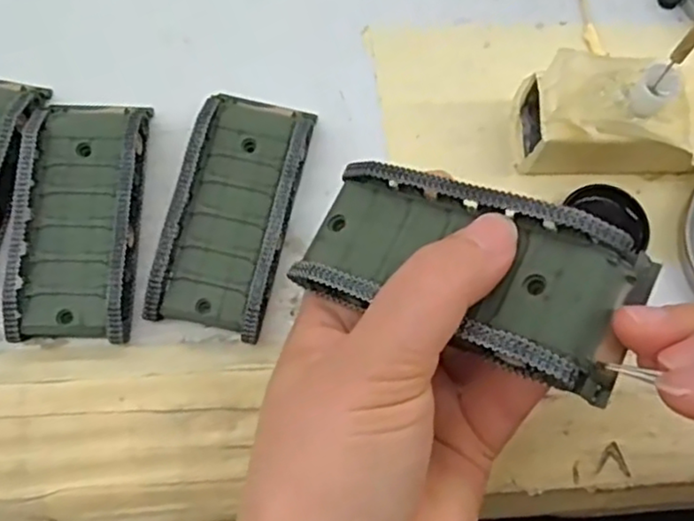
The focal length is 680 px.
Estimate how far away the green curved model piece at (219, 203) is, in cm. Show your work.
Endpoints: (259, 102), (200, 323)
Actual size ≈ 8.9 cm
Size in the image = √((259 − 200)² + (323 − 102)²) = 229 px
Distance from the camera = focal length × actual size ÷ size in the image = 680 × 8.9 ÷ 229 = 26.4 cm
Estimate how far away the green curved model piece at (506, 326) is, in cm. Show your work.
Endpoints: (319, 229), (626, 352)
Actual size ≈ 9.4 cm
Size in the image = √((626 − 319)² + (352 − 229)²) = 331 px
Distance from the camera = focal length × actual size ÷ size in the image = 680 × 9.4 ÷ 331 = 19.3 cm
